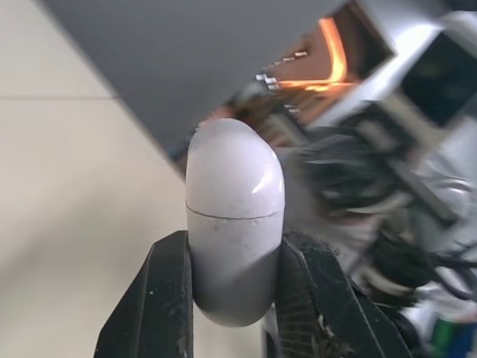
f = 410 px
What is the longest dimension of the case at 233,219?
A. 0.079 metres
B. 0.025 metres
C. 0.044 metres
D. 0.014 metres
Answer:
C
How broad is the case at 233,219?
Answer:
0.020 metres.
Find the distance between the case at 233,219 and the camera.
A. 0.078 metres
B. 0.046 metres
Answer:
A
